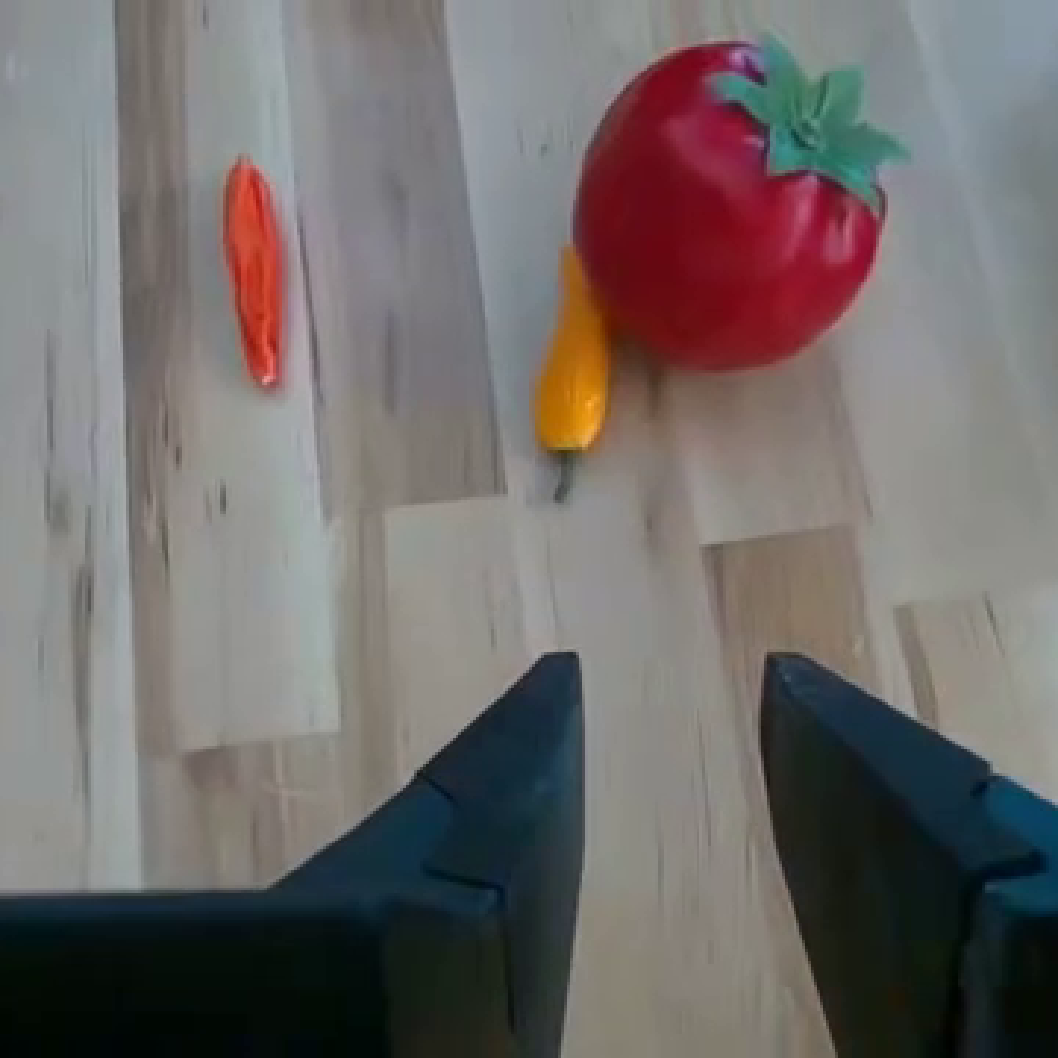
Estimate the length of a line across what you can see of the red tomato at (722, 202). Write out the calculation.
Actual span ≈ 6.4 cm
Edges: (584, 166), (877, 243)
Span in the image = √((877 − 584)² + (243 − 166)²) = 303 px
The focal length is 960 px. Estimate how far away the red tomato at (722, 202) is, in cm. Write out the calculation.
Depth = focal length × actual span / span in the image = 960 × 6.4 / 303 = 20.3 cm
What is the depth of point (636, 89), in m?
0.198
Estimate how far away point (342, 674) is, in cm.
21.6
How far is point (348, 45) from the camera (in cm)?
25.8
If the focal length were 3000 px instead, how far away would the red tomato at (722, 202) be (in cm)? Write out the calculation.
Depth = focal length × actual span / span in the image = 3000 × 6.4 / 303 = 63.4 cm
